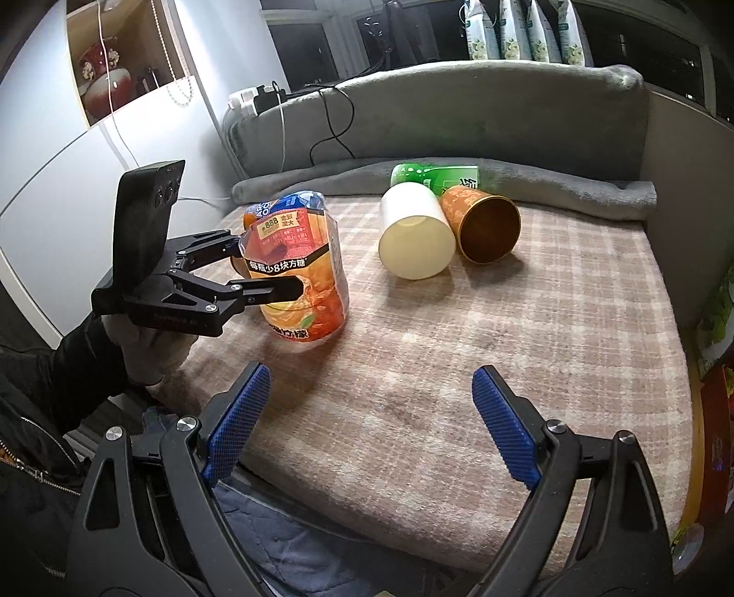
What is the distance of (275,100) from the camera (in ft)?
1.569

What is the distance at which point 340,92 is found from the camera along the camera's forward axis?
39.6 centimetres

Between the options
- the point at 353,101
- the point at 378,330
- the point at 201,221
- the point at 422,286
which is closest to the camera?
the point at 378,330

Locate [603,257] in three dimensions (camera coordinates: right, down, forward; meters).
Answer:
(0.259, -0.036, 0.232)

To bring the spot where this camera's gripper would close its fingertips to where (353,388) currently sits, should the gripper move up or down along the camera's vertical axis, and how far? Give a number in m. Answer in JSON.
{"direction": "down", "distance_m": 0.041}

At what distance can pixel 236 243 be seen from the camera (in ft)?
0.810

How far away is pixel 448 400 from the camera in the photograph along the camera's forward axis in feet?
0.612

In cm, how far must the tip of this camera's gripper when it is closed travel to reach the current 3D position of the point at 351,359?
11.0

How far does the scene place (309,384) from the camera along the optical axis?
227 millimetres

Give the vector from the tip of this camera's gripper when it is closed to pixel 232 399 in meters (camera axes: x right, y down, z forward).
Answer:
(-0.048, 0.001, -0.045)

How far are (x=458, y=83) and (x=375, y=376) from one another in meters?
0.390

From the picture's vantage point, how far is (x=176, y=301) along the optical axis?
0.508ft

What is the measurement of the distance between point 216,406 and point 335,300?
0.157 m

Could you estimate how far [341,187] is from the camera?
48.2 cm

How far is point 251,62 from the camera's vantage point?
0.581 m

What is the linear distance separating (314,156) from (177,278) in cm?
43.9

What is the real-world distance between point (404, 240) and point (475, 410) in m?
0.160

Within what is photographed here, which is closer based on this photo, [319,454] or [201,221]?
[319,454]

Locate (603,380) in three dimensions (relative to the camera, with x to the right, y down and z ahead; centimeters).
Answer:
(17.8, 6.8, 15.1)

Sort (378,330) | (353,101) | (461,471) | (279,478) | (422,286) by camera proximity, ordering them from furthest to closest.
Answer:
(353,101), (422,286), (378,330), (279,478), (461,471)

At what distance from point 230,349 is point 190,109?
2.098 feet

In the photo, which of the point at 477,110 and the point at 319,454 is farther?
the point at 477,110

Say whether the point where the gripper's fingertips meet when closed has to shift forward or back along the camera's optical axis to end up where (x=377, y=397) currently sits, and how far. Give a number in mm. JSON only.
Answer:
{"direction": "forward", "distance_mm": 74}

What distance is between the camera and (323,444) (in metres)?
0.185

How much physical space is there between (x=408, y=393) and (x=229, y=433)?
0.148 metres

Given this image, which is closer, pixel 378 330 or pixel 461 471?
pixel 461 471

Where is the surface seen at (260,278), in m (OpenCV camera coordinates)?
(-0.076, -0.008, 0.190)
